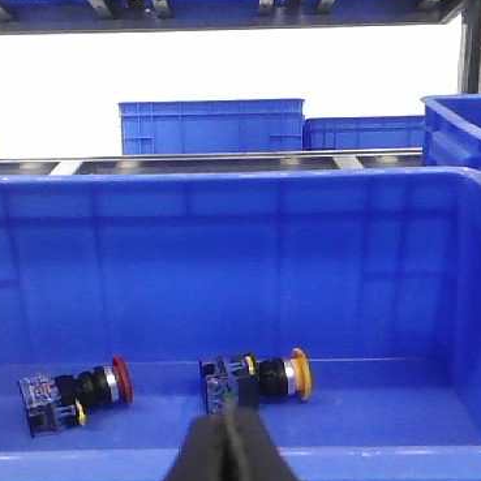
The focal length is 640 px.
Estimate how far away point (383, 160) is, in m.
1.14
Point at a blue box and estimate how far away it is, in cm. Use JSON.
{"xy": [462, 436], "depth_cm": 44.4}
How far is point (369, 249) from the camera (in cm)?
49.1
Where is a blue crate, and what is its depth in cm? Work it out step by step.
Pixel: (215, 124)
Edge pixels: (122, 129), (302, 124)
Apparent size = √((302 - 122)² + (129 - 124)²) = 180 px
Physical size ≈ 42.3 cm
Depth = focal length × physical size / apparent size = 640 × 42.3 / 180 = 150.4 cm
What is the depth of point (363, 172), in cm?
47.1
